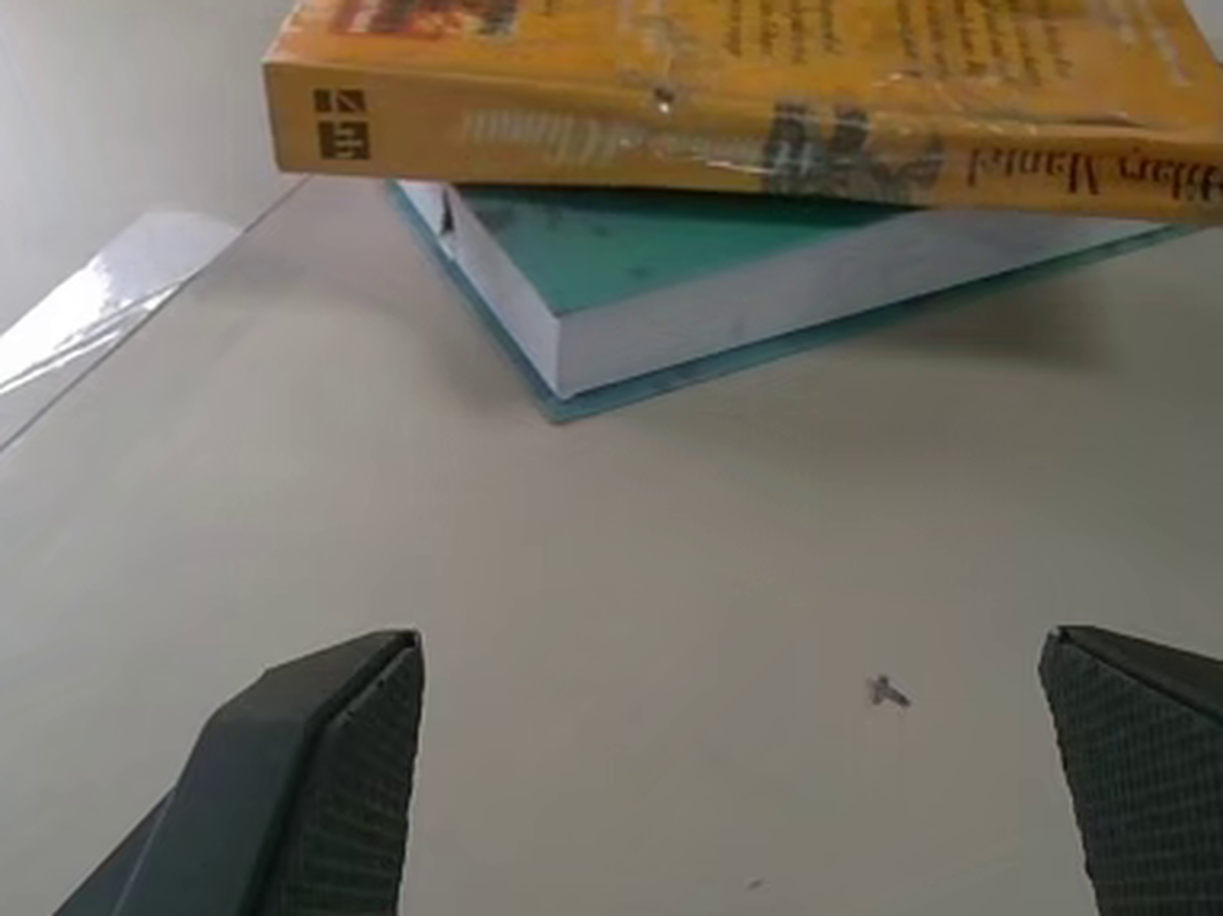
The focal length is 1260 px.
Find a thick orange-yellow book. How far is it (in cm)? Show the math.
Location: (515, 17)
Edges: (295, 8), (1210, 57)
Size in pixels = √((1210 - 295)² + (57 - 8)²) = 916 px
Actual size ≈ 23.5 cm
Depth = focal length × actual size / size in pixels = 1260 × 23.5 / 916 = 32.3 cm
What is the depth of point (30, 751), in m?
0.23
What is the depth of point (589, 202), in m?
0.32
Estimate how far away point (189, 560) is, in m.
0.27
